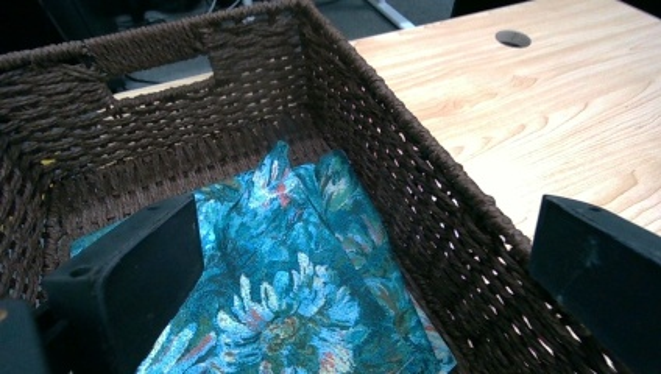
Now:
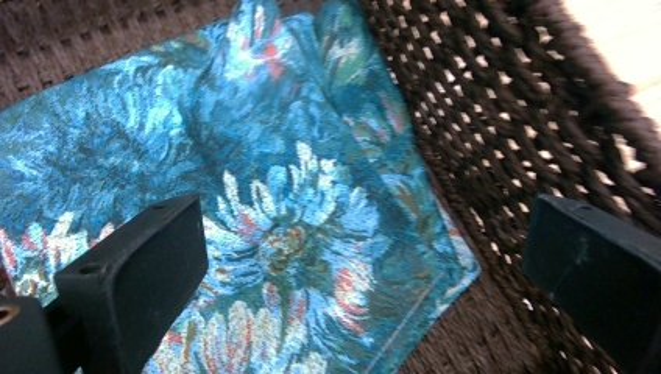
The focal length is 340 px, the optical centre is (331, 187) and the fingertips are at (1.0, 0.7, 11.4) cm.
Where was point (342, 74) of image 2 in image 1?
[334, 203]
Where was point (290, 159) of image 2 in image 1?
[292, 266]
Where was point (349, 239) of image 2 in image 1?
[335, 327]
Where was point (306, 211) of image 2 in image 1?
[301, 305]
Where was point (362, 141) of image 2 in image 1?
[350, 252]
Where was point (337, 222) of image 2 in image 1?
[325, 313]
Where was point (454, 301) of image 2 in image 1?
out of view
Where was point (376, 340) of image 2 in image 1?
out of view
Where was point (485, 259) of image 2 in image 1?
[463, 356]
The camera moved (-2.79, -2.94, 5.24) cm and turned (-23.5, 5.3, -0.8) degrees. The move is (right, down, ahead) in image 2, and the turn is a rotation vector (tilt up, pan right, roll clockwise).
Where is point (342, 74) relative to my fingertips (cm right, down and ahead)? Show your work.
In image 1: (334, 203)
Lens distortion: small
Without the rotation = (334, 203) rotated by (23.5, -5.3, 0.8) degrees = (302, 57)
Disparity in x = 302 - 342 = -40 px
Pixels from centre = 302 - 331 = -29 px
Depth = (focal length * move right - pixels from centre * move ahead) / disparity = (340 * (-2.79) - (-29) * 5.24) / (-40) = (-948.6 - (-151.96)) / (-40) = -796.64 / (-40) = 19.9 cm
Right of the camera = (x - centre x) * depth / focal length = (342 - 331) * 19.9 / 340 = 0.6 cm
Down from the camera = (y - centre y) * depth / focal length = (74 - 187) * 19.9 / 340 = -6.6 cm
Offset = (right, down, depth) - fingertips = (0.6, -6.6, 19.9) - (1.0, 0.7, 11.4) = (-0.4, -7.3, 8.5) cm
If I closed now, would that point be between the fingertips? no
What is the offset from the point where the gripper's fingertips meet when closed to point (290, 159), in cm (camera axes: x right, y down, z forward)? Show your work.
In image 1: (292, 266)
Lens distortion: small
Without the rotation = (292, 266) rotated by (23.5, -5.3, 0.8) degrees = (260, 124)
Disparity in y = 124 - 159 = -35 px
Pixels from centre = 124 - 187 = -63 px
Depth = (focal length * move down - pixels from centre * move ahead) / disparity = (340 * (-2.94) - (-63) * 5.24) / (-35) = (-999.6 - (-330.12)) / (-35) = -669.48 / (-35) = 19.1 cm
Right of the camera = (x - centre x) * depth / focal length = (290 - 331) * 19.1 / 340 = -2.3 cm
Down from the camera = (y - centre y) * depth / focal length = (159 - 187) * 19.1 / 340 = -1.6 cm
Offset = (right, down, depth) - fingertips = (-2.3, -1.6, 19.1) - (1.0, 0.7, 11.4) = (-3.3, -2.3, 7.7) cm
If I closed now, would that point be between the fingertips? no
